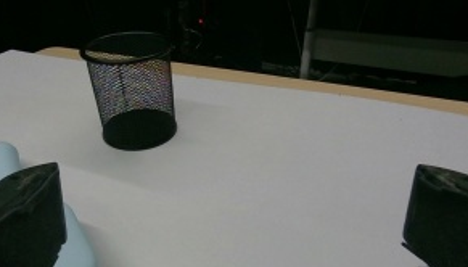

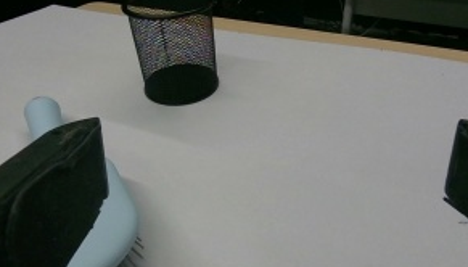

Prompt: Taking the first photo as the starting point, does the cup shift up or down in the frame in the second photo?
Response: Up.

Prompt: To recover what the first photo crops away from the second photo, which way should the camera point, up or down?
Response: Down.

